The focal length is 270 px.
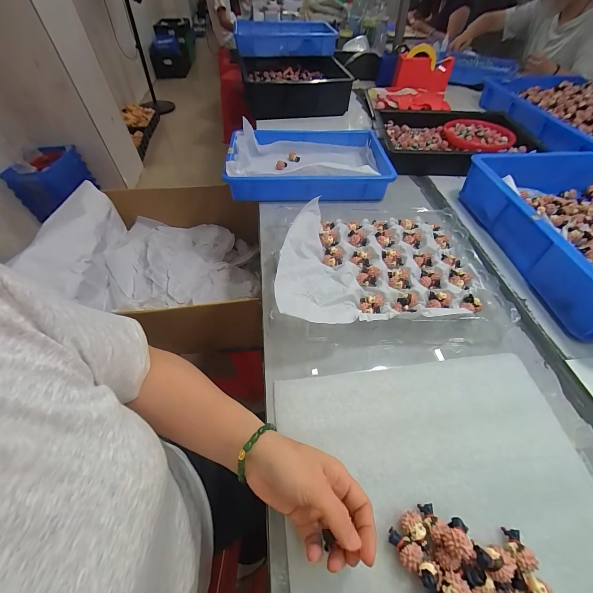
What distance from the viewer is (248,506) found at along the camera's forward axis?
1.450 feet

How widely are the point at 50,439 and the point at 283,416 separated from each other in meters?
0.217

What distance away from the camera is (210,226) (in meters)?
0.802

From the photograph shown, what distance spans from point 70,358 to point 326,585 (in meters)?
0.288

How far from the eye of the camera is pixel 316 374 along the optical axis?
0.361m

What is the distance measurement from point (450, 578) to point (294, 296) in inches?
12.17

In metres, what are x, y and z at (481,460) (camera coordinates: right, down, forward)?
(0.206, 0.182, 0.303)

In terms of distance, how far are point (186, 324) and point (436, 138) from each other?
77.5 centimetres

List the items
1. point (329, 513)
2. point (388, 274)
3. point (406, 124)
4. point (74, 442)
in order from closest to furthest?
point (74, 442), point (329, 513), point (388, 274), point (406, 124)

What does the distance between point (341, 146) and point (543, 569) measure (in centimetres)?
82.6

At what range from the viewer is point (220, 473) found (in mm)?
449

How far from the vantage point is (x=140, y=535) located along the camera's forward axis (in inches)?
7.82

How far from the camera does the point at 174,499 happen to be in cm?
26.1

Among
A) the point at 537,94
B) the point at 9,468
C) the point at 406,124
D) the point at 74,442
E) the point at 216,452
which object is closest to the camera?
the point at 9,468

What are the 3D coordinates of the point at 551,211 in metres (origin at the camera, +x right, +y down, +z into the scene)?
(0.538, -0.181, 0.576)

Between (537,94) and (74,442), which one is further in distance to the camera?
(537,94)

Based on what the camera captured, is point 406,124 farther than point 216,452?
Yes

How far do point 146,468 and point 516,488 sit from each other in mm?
365

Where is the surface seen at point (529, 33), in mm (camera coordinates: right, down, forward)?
(1226, -1382, 1429)

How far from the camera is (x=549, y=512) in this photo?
0.276 meters

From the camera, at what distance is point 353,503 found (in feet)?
0.774

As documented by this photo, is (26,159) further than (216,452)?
Yes

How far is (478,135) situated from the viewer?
775 mm
